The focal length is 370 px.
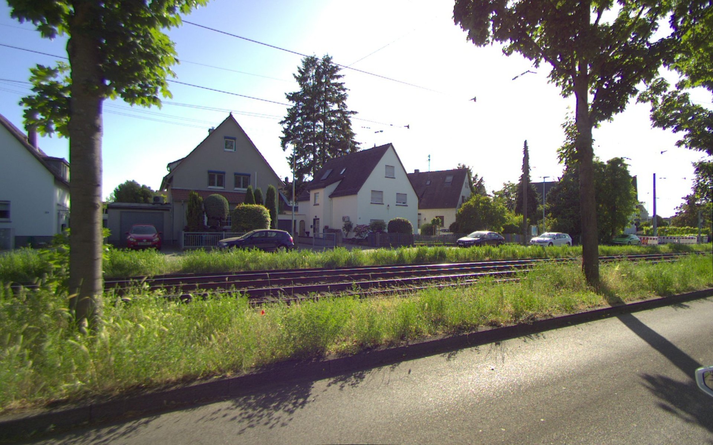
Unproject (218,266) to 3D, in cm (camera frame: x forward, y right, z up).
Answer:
(1198, -461, -129)

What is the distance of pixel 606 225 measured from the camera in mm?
46960

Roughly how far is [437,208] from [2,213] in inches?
1692

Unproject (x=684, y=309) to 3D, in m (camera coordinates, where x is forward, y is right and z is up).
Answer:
(7.19, 6.38, -1.59)

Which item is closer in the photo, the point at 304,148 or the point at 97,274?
the point at 97,274

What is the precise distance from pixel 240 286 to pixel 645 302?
9207 millimetres

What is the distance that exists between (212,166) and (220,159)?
0.80 m

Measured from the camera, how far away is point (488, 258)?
59.7 feet

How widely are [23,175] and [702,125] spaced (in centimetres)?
3529

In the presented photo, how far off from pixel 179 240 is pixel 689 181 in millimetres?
26408

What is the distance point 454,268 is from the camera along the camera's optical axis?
13.9m

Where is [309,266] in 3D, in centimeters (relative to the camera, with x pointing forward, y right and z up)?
(1325, -182, -146)

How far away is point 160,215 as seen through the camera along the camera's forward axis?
25508 mm

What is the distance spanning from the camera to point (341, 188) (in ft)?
121

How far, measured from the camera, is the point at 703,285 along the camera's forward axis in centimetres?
914

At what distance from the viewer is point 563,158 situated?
30.4 ft

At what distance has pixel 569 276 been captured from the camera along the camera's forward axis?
8883mm

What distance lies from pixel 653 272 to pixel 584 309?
3688 mm

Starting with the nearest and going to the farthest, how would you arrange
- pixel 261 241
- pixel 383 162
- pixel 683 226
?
pixel 261 241
pixel 383 162
pixel 683 226

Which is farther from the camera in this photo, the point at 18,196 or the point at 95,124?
the point at 18,196

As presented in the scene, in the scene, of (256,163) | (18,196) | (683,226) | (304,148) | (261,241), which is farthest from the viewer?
(683,226)

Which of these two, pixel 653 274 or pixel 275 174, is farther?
pixel 275 174

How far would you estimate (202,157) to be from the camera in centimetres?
2768
